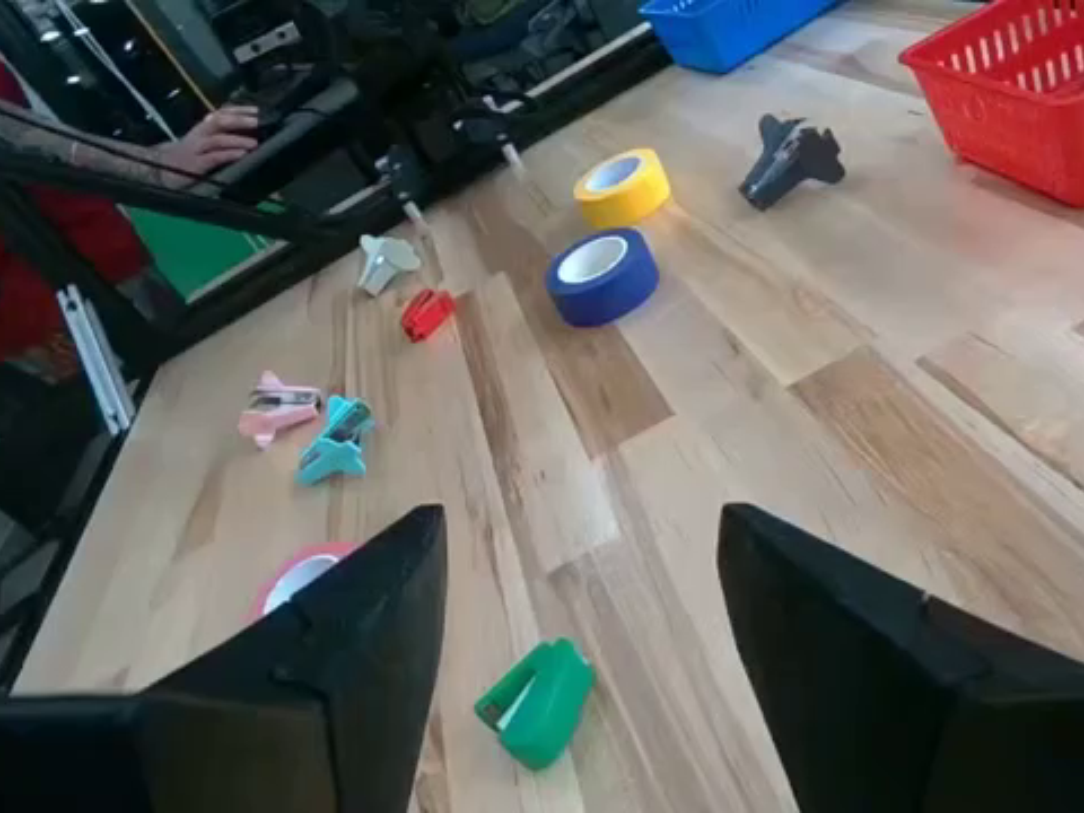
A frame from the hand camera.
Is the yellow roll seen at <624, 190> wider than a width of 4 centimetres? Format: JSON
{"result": true}
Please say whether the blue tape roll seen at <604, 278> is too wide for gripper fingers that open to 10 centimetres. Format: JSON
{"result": false}
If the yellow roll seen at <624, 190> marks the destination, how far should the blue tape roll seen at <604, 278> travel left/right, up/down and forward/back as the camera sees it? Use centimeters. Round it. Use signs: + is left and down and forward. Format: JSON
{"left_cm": -2, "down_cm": -7, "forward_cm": 8}
